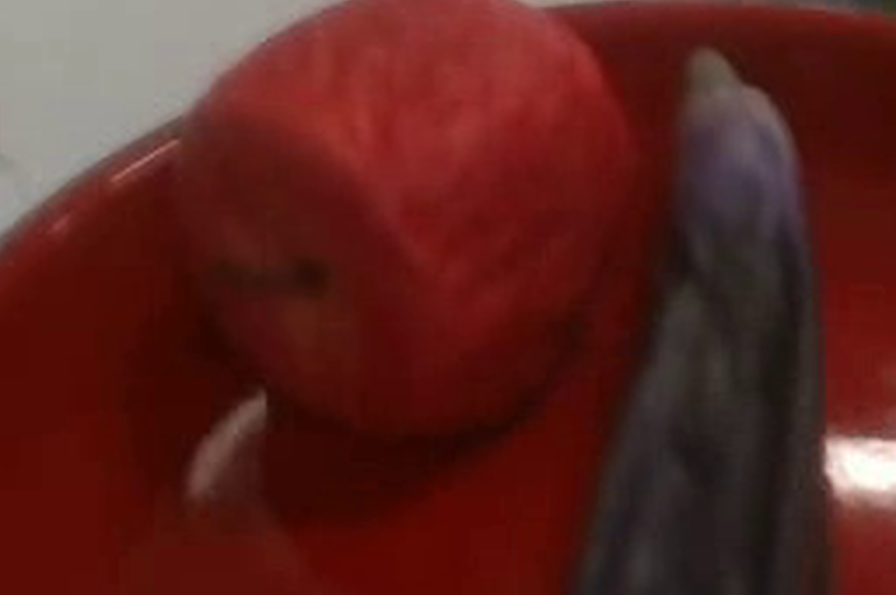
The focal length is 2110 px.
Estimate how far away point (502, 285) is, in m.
0.342
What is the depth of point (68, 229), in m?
0.365
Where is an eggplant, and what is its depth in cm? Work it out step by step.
Location: (698, 530)
Endpoints: (598, 484), (826, 521)
Span in pixels = √((826 - 598)² + (521 - 484)²) = 231 px
Actual span ≈ 3.3 cm
Depth = focal length × actual span / span in pixels = 2110 × 3.3 / 231 = 30.1 cm
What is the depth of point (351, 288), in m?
0.340
